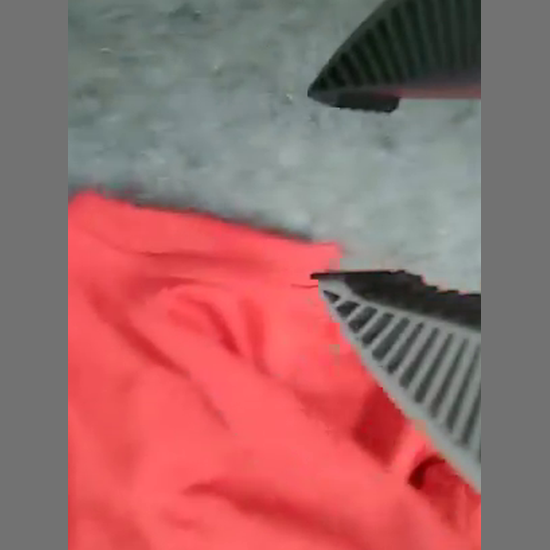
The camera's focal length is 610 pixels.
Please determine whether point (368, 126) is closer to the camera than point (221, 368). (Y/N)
N
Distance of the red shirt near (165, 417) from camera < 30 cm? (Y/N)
Y
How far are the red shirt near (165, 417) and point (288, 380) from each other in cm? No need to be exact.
4
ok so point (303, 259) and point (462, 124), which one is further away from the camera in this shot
point (462, 124)
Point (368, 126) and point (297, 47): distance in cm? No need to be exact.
4
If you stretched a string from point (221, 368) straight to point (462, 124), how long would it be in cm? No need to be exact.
15
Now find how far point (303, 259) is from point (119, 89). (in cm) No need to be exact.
9
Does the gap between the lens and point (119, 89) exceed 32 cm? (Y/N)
N
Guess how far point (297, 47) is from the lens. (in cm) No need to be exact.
23
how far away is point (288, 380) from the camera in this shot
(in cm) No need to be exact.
21
